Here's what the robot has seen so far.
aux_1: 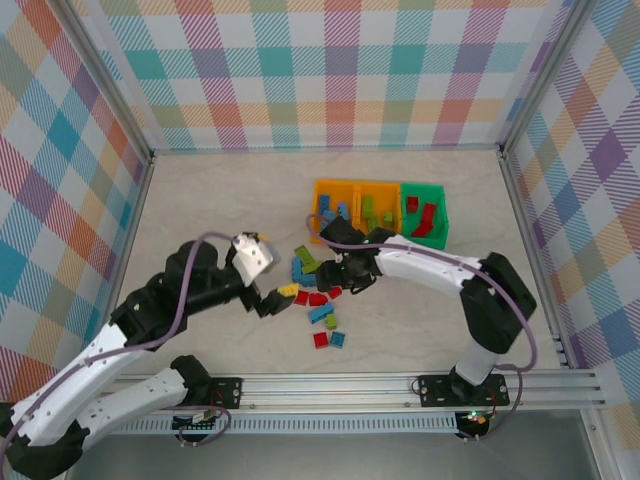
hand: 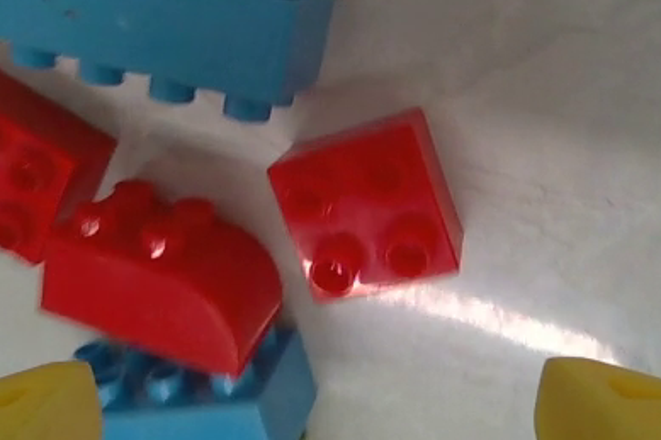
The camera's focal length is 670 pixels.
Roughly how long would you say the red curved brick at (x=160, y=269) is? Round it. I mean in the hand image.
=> 5 centimetres.
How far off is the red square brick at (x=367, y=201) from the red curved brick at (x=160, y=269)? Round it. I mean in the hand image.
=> 4 centimetres.
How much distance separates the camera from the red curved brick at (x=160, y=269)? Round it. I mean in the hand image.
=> 14 centimetres.
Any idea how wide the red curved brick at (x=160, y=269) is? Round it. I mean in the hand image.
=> 4 centimetres.
